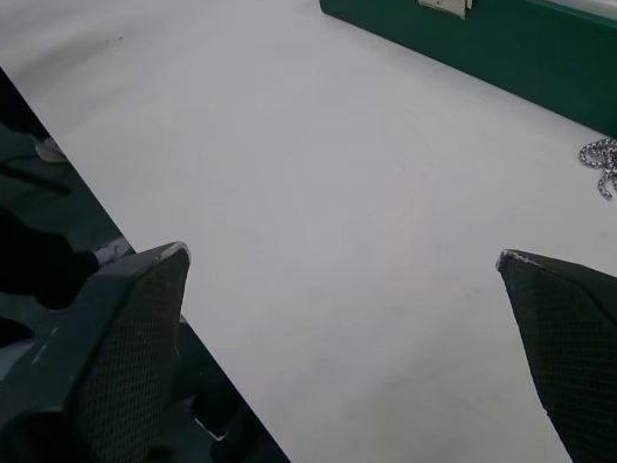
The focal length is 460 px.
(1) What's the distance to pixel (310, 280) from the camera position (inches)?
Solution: I'd estimate 8.5 inches.
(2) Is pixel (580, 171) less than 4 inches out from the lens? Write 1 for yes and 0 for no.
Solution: 0
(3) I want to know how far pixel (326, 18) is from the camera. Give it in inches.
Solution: About 12.9 inches.
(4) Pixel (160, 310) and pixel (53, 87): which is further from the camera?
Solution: That would be pixel (53, 87).
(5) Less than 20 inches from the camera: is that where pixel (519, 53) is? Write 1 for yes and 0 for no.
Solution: 1
